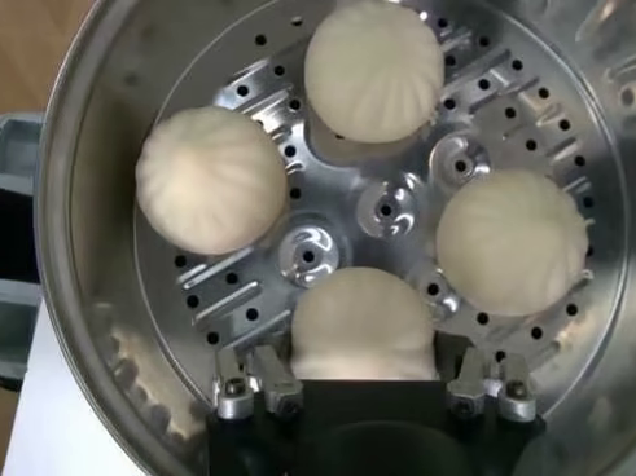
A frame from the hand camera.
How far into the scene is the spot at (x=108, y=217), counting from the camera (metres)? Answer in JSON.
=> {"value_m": 0.216}
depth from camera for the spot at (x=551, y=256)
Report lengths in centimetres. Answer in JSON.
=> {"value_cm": 18.9}
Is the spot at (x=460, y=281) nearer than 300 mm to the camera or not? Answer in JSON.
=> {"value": true}
